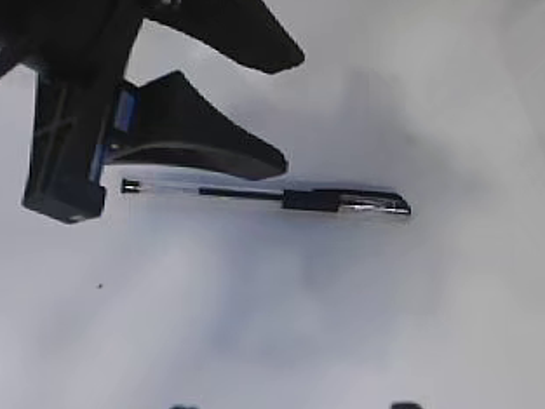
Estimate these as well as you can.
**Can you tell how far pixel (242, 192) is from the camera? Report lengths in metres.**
0.448 metres

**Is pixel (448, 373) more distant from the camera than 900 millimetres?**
no

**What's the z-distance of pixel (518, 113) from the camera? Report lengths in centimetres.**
47.8 centimetres

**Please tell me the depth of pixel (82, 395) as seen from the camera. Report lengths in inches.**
16.3 inches

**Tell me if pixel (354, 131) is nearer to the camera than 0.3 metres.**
no

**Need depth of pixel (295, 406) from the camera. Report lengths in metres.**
0.422 metres

